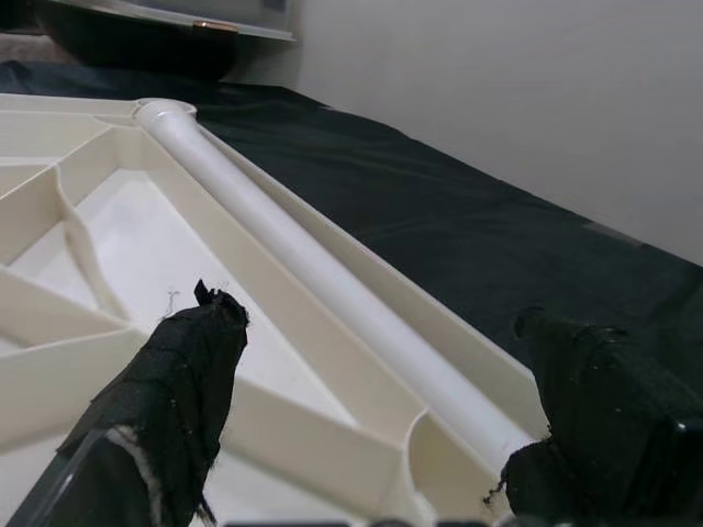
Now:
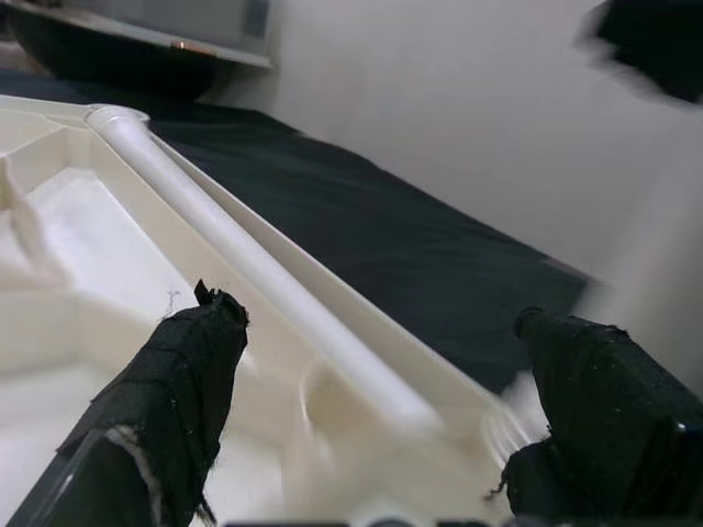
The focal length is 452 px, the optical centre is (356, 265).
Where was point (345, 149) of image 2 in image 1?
[374, 121]
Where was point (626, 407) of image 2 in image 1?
on the gripper
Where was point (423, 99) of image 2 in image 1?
[452, 63]
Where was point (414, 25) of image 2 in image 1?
out of view
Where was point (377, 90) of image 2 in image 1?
[404, 57]
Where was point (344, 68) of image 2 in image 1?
[369, 36]
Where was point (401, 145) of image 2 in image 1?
[431, 113]
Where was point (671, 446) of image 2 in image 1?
on the gripper
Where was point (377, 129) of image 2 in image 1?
[405, 97]
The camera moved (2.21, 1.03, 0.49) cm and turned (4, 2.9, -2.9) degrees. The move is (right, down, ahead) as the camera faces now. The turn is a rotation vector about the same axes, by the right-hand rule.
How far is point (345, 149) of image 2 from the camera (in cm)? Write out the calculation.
Match in image 1: (374, 121)
Lens distortion: small
Corrected for the turn = (374, 121) rotated by (-4, -2.9, 2.9) degrees = (357, 156)
Disparity in x = 357 - 345 = 12 px
Pixels from centre = 357 - 356 = 1 px
Depth = (focal length × move right - pixels from centre × move ahead) / disparity = (452 × 2.21 - 1 × 0.49) / 12 = (998.92 - 0.49) / 12 = 998.43 / 12 = 83.2 cm
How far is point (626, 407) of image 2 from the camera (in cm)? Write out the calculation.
Match in image 1: it moves with the camera, so can't triangulate
Estimated depth ≈ 7.0 cm
